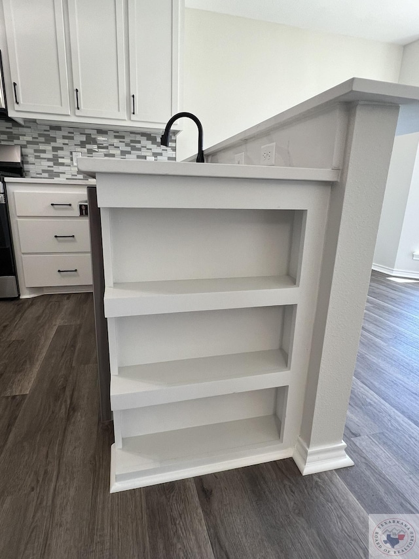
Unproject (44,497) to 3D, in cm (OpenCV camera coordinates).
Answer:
(-48, 63, 94)

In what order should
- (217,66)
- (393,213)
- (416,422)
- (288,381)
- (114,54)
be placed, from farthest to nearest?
(393,213), (217,66), (114,54), (416,422), (288,381)

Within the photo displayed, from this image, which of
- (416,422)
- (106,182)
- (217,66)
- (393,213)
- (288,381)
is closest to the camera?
(106,182)

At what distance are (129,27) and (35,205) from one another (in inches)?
61.2

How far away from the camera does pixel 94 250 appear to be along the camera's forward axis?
1.05 meters

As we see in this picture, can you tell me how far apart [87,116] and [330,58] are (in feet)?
8.54

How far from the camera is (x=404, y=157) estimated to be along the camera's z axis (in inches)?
139

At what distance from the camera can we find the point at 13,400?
1.37m

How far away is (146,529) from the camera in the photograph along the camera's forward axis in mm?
855

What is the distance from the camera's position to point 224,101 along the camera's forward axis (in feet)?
10.3

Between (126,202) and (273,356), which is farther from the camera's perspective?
(273,356)

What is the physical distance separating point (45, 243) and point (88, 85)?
1.30m

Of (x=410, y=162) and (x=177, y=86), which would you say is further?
(x=410, y=162)

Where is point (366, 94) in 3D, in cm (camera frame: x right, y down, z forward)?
(36, -42, 74)

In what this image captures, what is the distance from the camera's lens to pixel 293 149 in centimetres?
106

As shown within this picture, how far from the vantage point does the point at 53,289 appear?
280 centimetres

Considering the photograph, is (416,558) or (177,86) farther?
(177,86)

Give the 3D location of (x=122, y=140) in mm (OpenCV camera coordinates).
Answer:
(-806, -1279, 2973)

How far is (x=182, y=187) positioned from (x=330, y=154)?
403 mm

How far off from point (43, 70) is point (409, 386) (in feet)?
10.5

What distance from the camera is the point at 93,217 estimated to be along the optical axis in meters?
1.01

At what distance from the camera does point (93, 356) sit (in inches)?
68.2

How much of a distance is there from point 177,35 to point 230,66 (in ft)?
2.30
